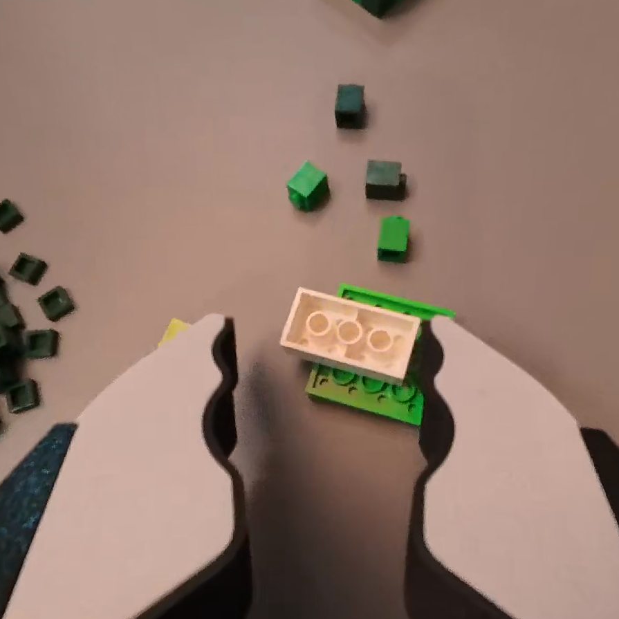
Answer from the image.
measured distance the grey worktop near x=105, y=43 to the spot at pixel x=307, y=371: 139 mm
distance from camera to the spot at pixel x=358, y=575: 132 mm
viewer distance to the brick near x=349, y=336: 141 mm
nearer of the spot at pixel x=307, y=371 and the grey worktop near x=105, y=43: the spot at pixel x=307, y=371
